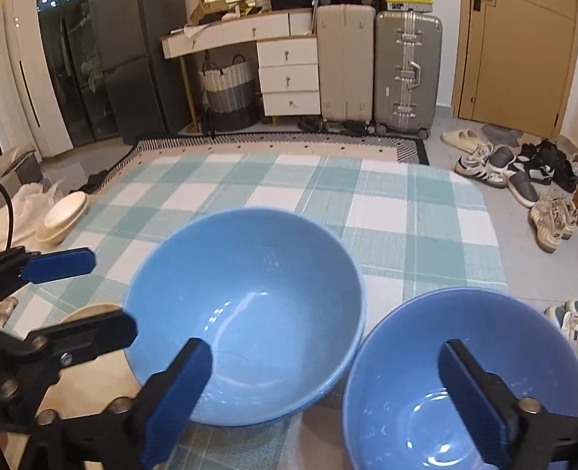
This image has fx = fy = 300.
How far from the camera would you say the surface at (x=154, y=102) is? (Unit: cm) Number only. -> 201.6
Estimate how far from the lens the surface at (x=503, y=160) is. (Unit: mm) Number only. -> 1374
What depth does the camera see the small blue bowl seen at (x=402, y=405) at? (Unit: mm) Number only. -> 198
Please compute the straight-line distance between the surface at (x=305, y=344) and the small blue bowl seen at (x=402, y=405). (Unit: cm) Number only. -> 9.9
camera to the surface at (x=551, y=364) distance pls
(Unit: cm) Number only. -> 15.4
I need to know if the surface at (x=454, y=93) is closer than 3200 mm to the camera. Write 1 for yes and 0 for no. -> 1
